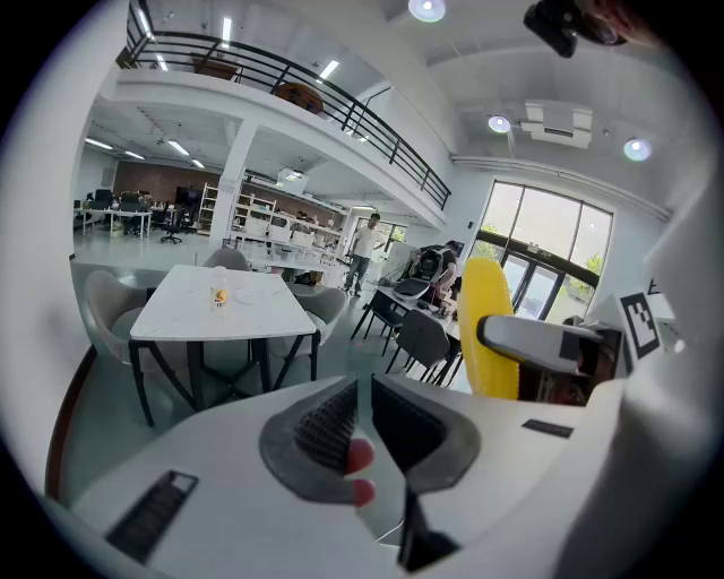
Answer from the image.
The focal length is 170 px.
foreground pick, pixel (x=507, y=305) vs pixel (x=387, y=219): pixel (x=507, y=305)
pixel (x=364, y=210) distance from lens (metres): 5.42
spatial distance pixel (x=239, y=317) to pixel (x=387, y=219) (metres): 5.77
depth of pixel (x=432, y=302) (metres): 1.99
